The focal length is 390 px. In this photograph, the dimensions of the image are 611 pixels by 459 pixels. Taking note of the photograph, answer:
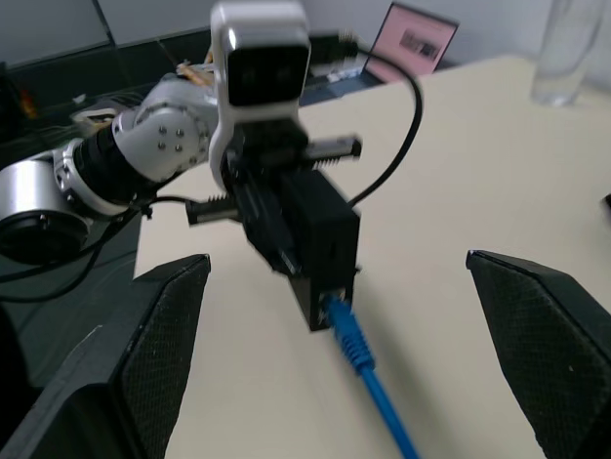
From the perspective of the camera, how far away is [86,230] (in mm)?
324

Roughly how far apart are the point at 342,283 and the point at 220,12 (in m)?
0.14

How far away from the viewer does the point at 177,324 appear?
3.06 inches

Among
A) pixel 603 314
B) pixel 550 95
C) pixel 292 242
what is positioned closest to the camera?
pixel 603 314

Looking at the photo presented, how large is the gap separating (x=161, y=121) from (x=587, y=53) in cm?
61.6

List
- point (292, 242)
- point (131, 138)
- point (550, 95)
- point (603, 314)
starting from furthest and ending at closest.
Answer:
point (550, 95) → point (131, 138) → point (292, 242) → point (603, 314)

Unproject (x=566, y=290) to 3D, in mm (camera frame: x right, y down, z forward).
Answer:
(49, 12, 73)

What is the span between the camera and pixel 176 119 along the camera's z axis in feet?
0.90

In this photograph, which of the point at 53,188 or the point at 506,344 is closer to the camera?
the point at 506,344

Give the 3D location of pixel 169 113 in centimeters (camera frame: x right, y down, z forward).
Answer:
(-9.7, -8.2, 27.2)

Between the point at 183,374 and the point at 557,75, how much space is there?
70.7cm

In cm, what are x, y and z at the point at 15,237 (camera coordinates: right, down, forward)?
(-22.1, 0.6, 28.8)

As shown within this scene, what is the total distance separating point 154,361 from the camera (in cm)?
6.7

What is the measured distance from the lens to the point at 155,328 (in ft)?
0.22

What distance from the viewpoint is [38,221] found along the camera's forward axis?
29.0 centimetres

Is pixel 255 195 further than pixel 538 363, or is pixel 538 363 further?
pixel 255 195

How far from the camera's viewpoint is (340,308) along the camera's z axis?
177 mm

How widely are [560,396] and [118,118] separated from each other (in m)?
0.31

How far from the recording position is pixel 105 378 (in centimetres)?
5.6

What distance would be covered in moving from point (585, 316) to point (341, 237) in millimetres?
101

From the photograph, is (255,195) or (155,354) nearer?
(155,354)

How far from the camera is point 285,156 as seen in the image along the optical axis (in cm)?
21.0

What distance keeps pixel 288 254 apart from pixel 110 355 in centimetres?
11.9
